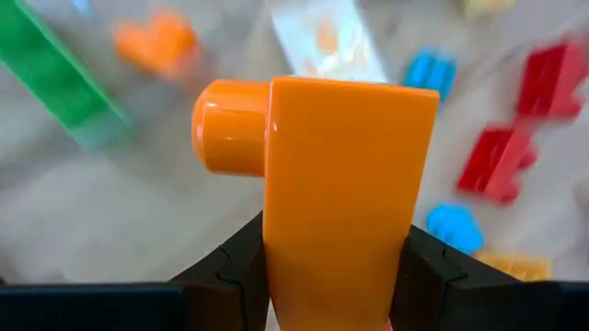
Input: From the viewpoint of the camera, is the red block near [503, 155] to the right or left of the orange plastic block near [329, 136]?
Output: right
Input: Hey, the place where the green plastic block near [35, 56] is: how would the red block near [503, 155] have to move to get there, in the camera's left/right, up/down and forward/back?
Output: left: 32.6 cm, up: 6.0 cm, back: 4.6 cm
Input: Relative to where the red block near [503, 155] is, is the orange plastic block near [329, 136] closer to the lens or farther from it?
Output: closer
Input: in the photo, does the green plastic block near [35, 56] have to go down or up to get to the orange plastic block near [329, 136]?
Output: down
